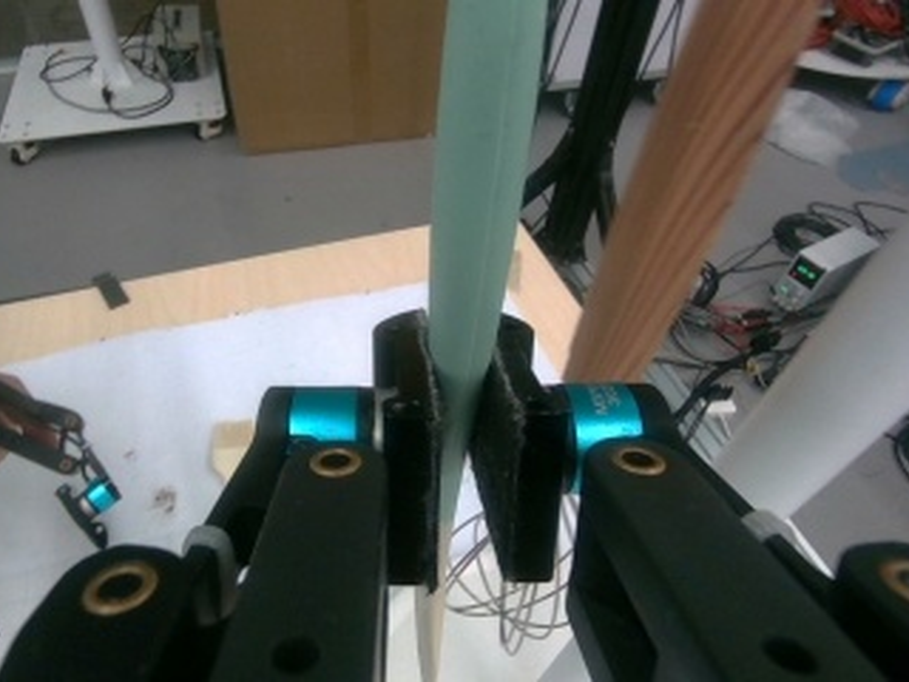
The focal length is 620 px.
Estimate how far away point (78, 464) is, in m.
0.315
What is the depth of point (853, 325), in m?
0.100
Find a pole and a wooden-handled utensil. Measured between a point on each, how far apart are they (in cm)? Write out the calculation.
Pole: at (862, 353), depth: about 10.0 cm
Wooden-handled utensil: at (691, 171), depth: about 10.2 cm
Offset across the image: about 4.0 cm
Depth offset = 10.2 - 10.0 = 0.2 cm
Straight-line distance = sqrt(offset across the image^2 + depth offset^2) = sqrt(4.0^2 + 0.2^2) = 4.0 cm
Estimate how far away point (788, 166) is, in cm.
197.2
